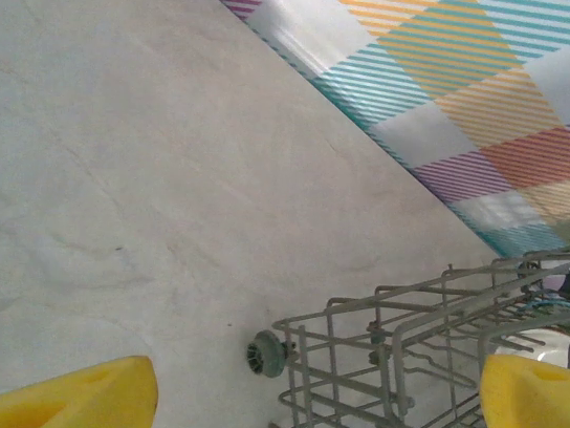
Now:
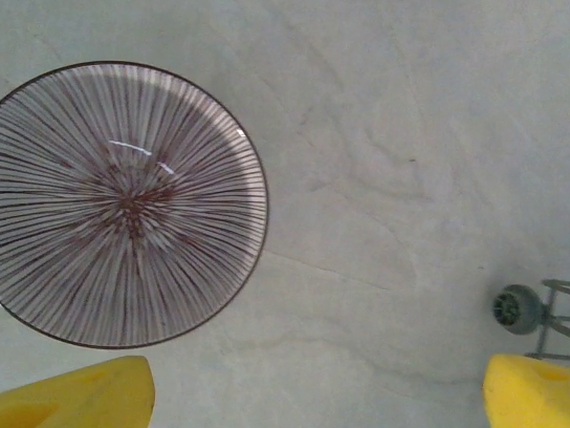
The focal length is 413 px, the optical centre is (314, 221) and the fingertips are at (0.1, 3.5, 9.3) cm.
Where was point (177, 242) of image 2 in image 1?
out of view
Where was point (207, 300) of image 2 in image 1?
out of view
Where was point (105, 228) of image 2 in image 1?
out of view
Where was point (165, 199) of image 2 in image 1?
out of view
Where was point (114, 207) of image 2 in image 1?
out of view
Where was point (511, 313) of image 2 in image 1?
[261, 360]
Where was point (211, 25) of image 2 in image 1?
out of view
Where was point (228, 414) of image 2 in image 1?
out of view
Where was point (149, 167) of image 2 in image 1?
out of view
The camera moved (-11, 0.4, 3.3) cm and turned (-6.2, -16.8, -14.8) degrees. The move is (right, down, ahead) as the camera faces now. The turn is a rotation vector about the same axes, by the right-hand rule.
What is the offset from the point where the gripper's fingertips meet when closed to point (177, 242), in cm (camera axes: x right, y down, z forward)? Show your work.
In image 1: out of view, so can't triangulate
Estimated depth ≈ 20.9 cm
Right of the camera = (x - centre x) * depth / focal length = (177 - 314) * 20.9 / 413 = -6.9 cm
Down from the camera = (y - centre y) * depth / focal length = (242 - 221) * 20.9 / 413 = 1.1 cm
From the fingertips = (right, down, depth) - fingertips = (-6.9, 1.1, 20.9) - (0.1, 3.5, 9.3) = (-7.0, -2.4, 11.6) cm
Would closing now pinch that exact spot? no
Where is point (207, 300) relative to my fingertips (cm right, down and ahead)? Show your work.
In image 1: out of view, so can't triangulate
Estimated depth ≈ 19.0 cm
Right of the camera = (x - centre x) * depth / focal length = (207 - 314) * 19.0 / 413 = -4.9 cm
Down from the camera = (y - centre y) * depth / focal length = (300 - 221) * 19.0 / 413 = 3.6 cm
From the fingertips = (right, down, depth) - fingertips = (-4.9, 3.6, 19.0) - (0.1, 3.5, 9.3) = (-5.0, 0.1, 9.7) cm
Would closing now pinch that exact spot? no
